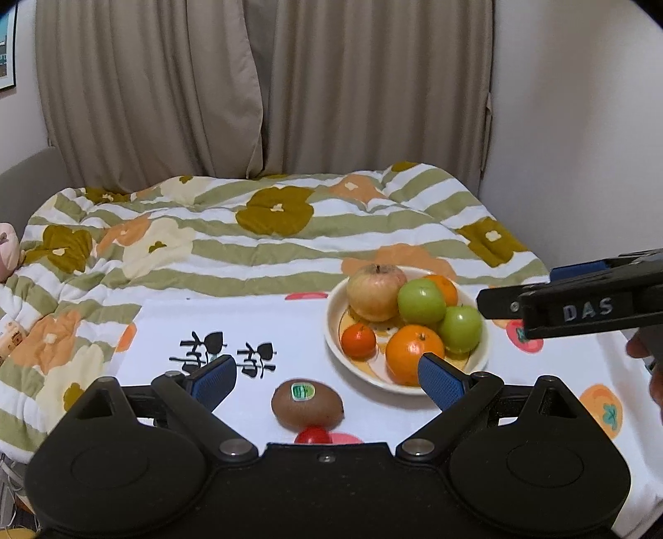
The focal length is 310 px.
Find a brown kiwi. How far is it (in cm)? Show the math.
Pixel: (306, 401)
Edge pixels: (271, 405), (342, 402)
Size in pixels = sqrt((342 - 271)**2 + (405 - 402)**2) = 71 px
Physical size ~ 6.4 cm
Distance from the camera = focal length * physical size / size in pixels = 310 * 6.4 / 71 = 27.9 cm
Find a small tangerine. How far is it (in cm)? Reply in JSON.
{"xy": [359, 340], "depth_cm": 31.9}
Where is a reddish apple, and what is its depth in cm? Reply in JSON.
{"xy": [375, 290], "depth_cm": 33.6}
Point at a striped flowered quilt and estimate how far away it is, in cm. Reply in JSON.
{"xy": [269, 231], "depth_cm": 91.0}
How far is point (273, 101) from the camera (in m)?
1.054
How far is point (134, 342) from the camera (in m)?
0.346
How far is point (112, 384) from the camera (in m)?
0.079
